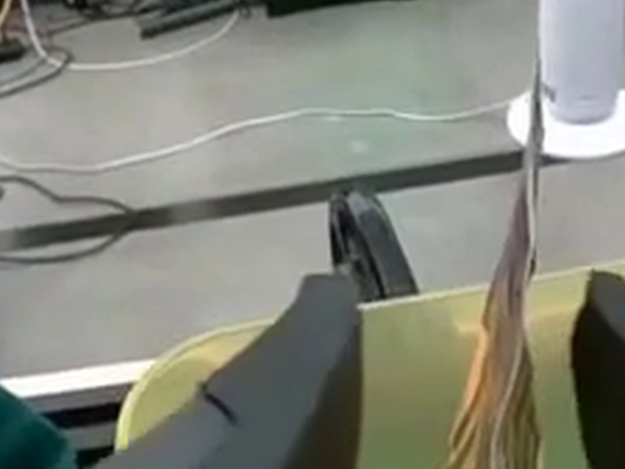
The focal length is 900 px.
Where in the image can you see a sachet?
(490, 450)

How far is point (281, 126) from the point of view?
2.050 metres

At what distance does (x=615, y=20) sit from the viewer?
66.99 inches

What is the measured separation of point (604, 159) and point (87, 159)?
112.5 cm

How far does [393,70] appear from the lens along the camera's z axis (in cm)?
218.9

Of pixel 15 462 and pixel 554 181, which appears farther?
pixel 554 181

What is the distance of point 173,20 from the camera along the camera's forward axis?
2579 millimetres

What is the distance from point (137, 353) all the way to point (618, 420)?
1479 millimetres

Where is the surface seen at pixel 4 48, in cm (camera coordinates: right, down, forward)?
(-86.2, -52.7, 256.7)

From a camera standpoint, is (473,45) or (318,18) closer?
(473,45)

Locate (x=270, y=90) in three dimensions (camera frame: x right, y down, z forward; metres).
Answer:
(-0.098, -0.354, 2.193)

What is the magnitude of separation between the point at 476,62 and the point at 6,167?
3.685ft

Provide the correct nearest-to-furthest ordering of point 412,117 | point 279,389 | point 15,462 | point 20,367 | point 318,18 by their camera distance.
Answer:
point 279,389 → point 15,462 → point 20,367 → point 412,117 → point 318,18

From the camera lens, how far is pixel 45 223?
1865 millimetres

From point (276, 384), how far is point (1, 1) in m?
2.907

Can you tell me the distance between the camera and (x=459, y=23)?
2.359m

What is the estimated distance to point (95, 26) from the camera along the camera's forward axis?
2.644m

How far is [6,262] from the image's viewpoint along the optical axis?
1780 millimetres
